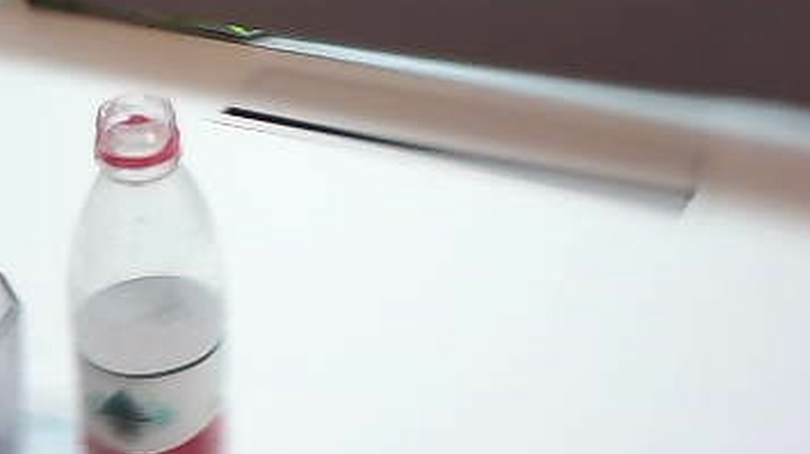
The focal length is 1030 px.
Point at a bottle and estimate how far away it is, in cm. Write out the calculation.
Pixel: (147, 281)
Edge pixels: (72, 314), (225, 304)
Size in the image = √((225 − 72)² + (314 − 304)²) = 153 px
Actual size ≈ 6.0 cm
Distance = focal length × actual size ÷ size in the image = 1030 × 6.0 ÷ 153 = 40.4 cm
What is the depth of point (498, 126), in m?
0.838
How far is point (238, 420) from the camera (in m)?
0.553
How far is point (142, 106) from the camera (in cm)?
39.3
